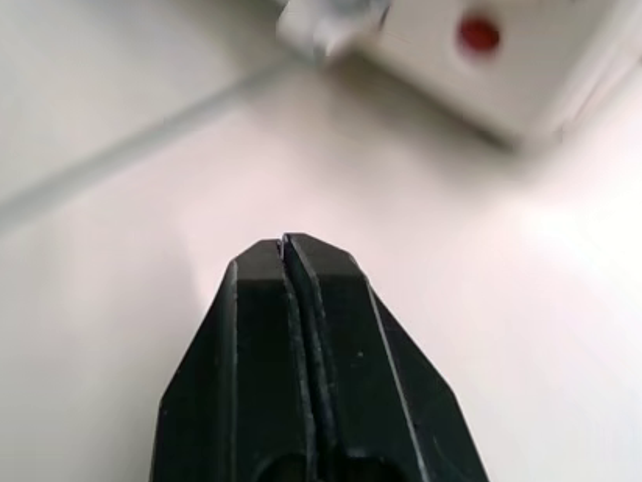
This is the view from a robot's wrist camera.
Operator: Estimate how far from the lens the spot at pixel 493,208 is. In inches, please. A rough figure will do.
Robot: 7 inches or so.
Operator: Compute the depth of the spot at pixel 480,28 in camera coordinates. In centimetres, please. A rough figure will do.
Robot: Somewhere near 16 centimetres.
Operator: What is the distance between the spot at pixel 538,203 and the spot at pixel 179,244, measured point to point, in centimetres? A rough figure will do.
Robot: Around 11 centimetres, point to point.
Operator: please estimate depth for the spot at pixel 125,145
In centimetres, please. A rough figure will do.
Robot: I'd estimate 17 centimetres.
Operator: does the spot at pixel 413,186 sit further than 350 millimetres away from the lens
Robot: nope
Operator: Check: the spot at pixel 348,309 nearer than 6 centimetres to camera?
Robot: nope
